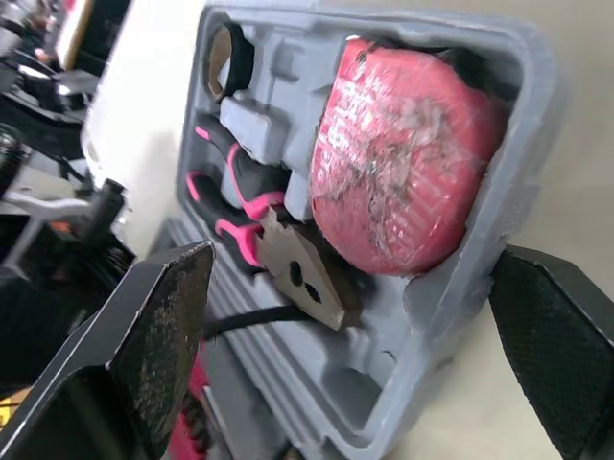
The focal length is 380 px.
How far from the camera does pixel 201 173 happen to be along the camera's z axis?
0.696ft

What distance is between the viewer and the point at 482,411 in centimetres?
10.2

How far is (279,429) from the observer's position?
0.141 metres

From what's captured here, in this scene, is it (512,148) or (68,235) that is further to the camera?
(68,235)

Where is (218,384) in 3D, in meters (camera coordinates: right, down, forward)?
(-0.041, 0.072, 0.173)

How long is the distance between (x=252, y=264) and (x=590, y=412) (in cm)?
12.0

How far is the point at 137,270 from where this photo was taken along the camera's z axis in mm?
72

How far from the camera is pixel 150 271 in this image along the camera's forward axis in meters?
0.071

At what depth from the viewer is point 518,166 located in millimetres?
70

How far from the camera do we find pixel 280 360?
0.142 meters

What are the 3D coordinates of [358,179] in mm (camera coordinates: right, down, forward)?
(14, -14, 99)

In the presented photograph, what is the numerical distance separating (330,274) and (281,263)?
0.085 feet

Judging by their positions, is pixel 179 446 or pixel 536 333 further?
pixel 179 446

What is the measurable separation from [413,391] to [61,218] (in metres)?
0.234

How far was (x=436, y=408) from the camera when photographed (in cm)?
11.2

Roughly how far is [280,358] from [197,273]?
69 millimetres

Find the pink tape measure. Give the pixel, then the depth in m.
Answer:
(402, 164), 0.086 m

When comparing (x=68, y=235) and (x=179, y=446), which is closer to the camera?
(x=179, y=446)
